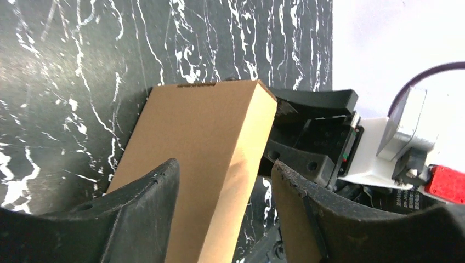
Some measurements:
**How far left/right must the TCP travel to sit in line with the cardboard @ (205, 121)?**
Left 15 millimeters.

**How far is the cardboard @ (205, 121) beyond where the jaws currently end, along the gripper axis?**
41 millimeters.

